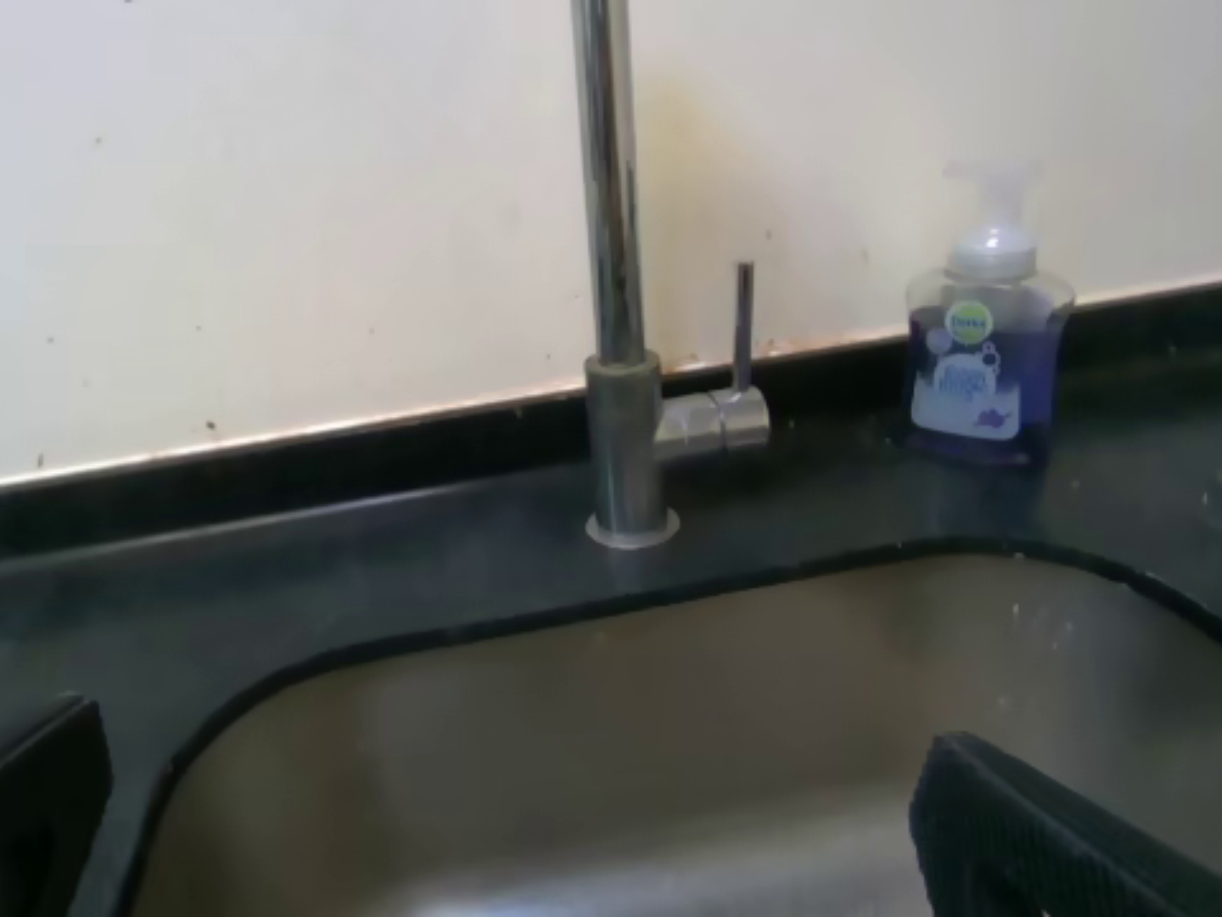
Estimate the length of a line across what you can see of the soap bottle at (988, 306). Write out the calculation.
True size ≈ 18.1 cm
Edges: (963, 456), (1012, 165)
Size in pixels = √((1012 − 963)² + (456 − 165)²) = 295 px
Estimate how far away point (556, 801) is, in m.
0.447
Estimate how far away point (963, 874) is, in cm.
8.8
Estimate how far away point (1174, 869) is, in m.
0.067
